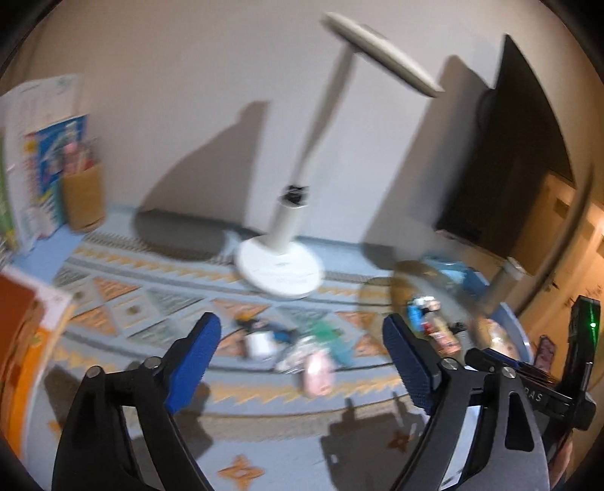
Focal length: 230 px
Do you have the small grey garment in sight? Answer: No.
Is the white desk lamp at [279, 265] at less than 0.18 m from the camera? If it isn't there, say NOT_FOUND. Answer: No.
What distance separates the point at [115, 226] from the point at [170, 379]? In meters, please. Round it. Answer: 0.43 m.
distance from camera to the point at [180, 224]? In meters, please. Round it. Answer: 0.42 m.
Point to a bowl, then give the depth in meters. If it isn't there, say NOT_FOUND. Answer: [407, 274], 0.46 m
